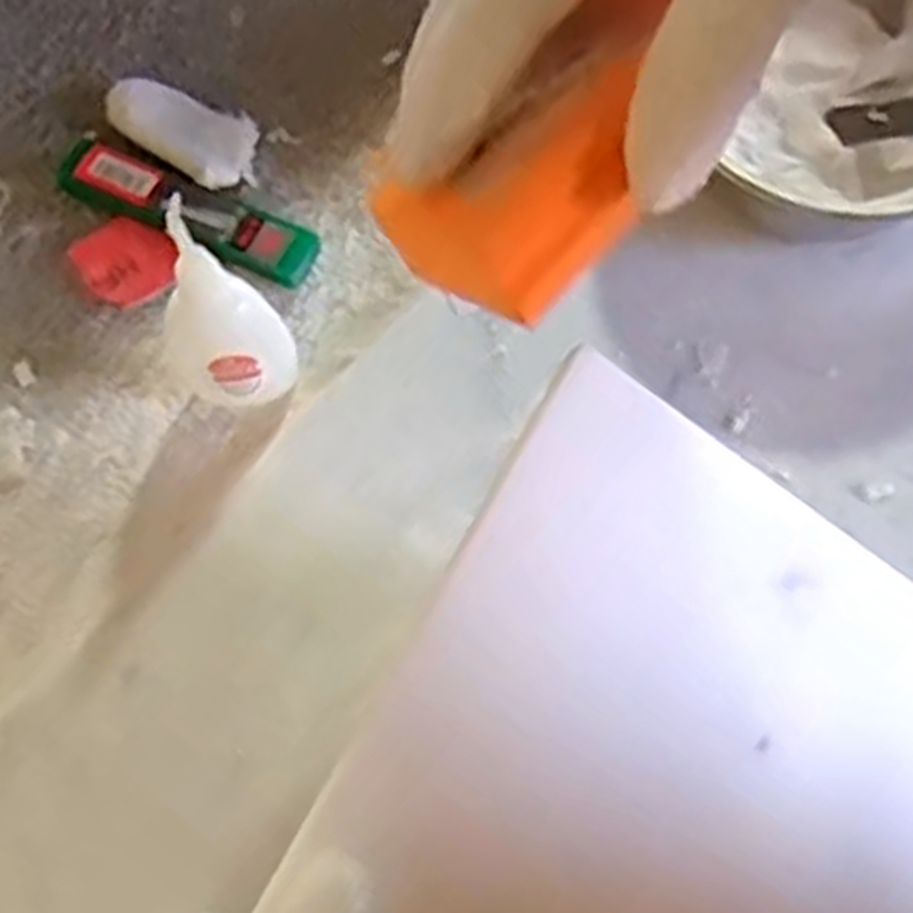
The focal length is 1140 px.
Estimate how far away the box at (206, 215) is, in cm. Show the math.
Endpoints: (64, 160), (313, 266)
Actual size ≈ 11.3 cm
Size in the image = √((313 - 64)² + (266 - 160)²) = 271 px
Distance = focal length · actual size / size in the image = 1140 · 11.3 / 271 = 47.5 cm
